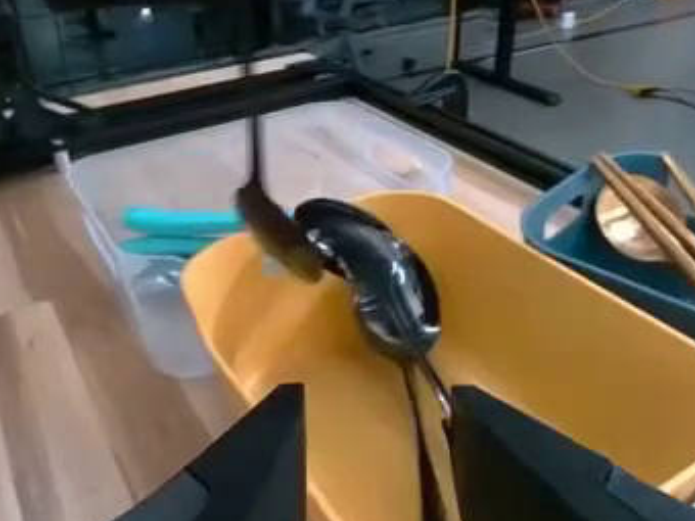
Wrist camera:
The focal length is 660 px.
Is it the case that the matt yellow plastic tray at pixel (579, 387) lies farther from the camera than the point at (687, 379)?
yes

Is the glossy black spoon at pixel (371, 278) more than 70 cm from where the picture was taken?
no

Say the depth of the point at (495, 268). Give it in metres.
0.320 m

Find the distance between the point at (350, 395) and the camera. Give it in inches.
13.0 in

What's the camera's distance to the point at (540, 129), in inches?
113.6 in

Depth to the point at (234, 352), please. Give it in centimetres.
32.5 cm

